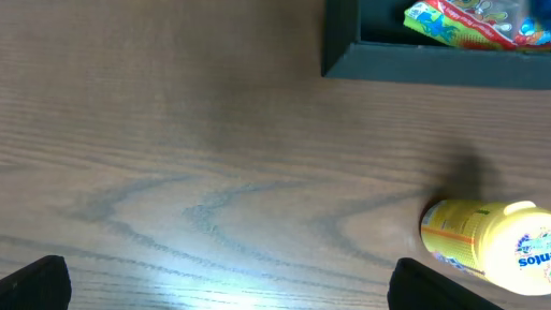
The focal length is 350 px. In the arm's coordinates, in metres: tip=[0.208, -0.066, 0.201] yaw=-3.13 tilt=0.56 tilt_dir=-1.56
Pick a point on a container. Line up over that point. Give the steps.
Container: pixel (498, 239)
Spot straight below the gripper: (224, 215)
Offset right in the picture ≈ 0.171 m
Offset up in the picture ≈ -0.005 m
Picture right, in the arm's axes = (cos(yaw), sin(yaw)) = (cos(-3.13), sin(-3.13)) = (-1.000, -0.012)
Picture up, in the arm's axes = (-sin(yaw), cos(yaw)) = (0.012, -1.000)
Move = offset right × picture right + offset up × picture up = 0.171 × (-1.000, -0.012) + (-0.005) × (0.012, -1.000) = (-0.171, 0.003) m
Goal = tip + move = (0.208, -0.066) + (-0.171, 0.003) = (0.037, -0.063) m
Distance to move = √((-0.171)² + 0.003²) = 0.171 m
Lined up before the move (within 0.02 m)? 0.171 ≥ 0.02, so no
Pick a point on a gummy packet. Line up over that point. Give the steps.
Gummy packet: pixel (470, 13)
Spot straight below the gripper: (224, 215)
Offset right in the picture ≈ 0.192 m
Offset up in the picture ≈ 0.164 m
Picture right, in the arm's axes = (cos(yaw), sin(yaw)) = (cos(-3.13), sin(-3.13)) = (-1.000, -0.012)
Picture up, in the arm's axes = (-sin(yaw), cos(yaw)) = (0.012, -1.000)
Move = offset right × picture right + offset up × picture up = 0.192 × (-1.000, -0.012) + 0.164 × (0.012, -1.000) = (-0.190, -0.166) m
Goal = tip + move = (0.208, -0.066) + (-0.190, -0.166) = (0.018, -0.232) m
Distance to move = √((-0.190)² + (-0.166)²) = 0.252 m
Lined up before the move (within 0.02 m)? 0.252 ≥ 0.02, so no
